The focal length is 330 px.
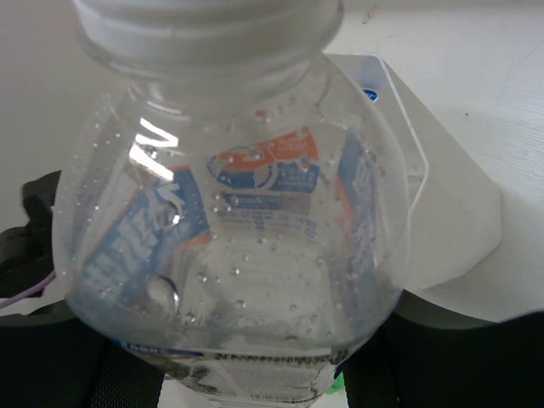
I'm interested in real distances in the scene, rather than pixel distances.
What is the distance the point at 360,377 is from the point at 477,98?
46.1cm

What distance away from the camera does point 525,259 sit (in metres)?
0.373

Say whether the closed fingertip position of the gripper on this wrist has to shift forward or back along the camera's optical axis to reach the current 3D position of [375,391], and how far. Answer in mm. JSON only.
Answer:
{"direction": "back", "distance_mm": 73}

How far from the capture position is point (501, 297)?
38.8 centimetres

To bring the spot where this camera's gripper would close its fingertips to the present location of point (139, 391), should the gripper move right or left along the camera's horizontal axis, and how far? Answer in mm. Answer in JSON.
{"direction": "left", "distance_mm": 30}

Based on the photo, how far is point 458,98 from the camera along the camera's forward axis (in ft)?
1.465

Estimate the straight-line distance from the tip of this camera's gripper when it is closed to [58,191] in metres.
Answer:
0.358

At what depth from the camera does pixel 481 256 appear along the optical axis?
0.368 metres

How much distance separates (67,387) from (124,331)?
0.060 feet

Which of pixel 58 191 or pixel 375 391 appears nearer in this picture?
pixel 375 391

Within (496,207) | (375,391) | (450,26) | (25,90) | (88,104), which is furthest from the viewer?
(88,104)

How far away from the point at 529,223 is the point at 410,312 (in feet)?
1.312

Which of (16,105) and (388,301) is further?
(16,105)

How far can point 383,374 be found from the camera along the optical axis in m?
0.070

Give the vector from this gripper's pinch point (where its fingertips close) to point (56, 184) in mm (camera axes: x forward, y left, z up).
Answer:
(243, 251, 46)

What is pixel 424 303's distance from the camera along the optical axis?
82mm

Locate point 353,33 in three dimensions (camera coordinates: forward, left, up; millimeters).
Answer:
(592, -145, 315)

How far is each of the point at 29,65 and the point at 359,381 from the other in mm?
774

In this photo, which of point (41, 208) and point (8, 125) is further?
point (8, 125)

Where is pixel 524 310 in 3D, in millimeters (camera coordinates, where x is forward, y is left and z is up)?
(370, -283, -114)

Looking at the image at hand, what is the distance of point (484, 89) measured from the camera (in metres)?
0.424

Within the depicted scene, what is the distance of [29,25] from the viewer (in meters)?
0.590

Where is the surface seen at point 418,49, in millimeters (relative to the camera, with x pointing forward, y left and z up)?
(497, -221, 240)

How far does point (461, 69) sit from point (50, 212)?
56.1cm

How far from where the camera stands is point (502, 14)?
418 mm

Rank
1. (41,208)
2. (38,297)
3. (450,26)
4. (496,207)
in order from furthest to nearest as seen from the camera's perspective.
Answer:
(450,26) > (38,297) > (41,208) > (496,207)

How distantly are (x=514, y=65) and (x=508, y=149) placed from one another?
10.4cm
